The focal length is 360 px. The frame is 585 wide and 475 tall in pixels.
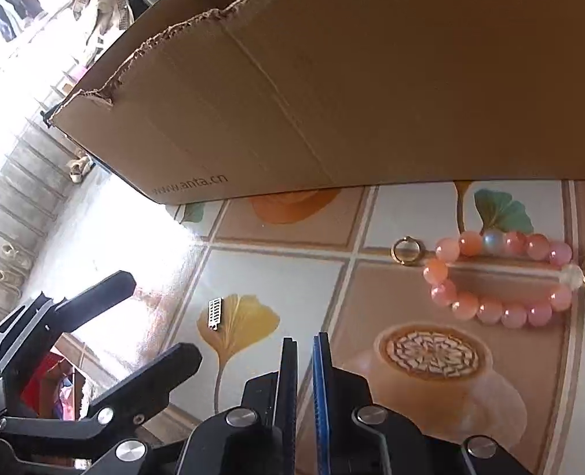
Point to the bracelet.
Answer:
[503,278]

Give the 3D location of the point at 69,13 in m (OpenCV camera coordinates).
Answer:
(-1.574, -1.625, 1.788)

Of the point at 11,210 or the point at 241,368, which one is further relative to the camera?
the point at 11,210

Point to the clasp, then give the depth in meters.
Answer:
(214,312), 0.193 meters

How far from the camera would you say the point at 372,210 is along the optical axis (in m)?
0.174

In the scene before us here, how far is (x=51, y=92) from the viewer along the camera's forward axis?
6.224ft

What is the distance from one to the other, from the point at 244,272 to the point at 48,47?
8.769 ft

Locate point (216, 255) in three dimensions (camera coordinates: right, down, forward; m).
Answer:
(-0.047, 0.011, 0.218)

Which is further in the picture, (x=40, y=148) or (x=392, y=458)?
(x=40, y=148)

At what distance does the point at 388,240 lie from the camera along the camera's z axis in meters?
0.161

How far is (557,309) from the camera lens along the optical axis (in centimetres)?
10.3

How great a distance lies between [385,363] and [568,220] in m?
0.099

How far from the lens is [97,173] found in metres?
1.940

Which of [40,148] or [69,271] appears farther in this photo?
[40,148]

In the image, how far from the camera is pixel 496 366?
109 mm

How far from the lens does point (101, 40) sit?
1.454m

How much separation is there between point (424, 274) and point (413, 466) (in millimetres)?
92

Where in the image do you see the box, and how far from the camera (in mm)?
(380,69), 110 mm

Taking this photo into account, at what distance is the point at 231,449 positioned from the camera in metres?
0.067

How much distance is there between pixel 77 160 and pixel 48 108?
45.0cm
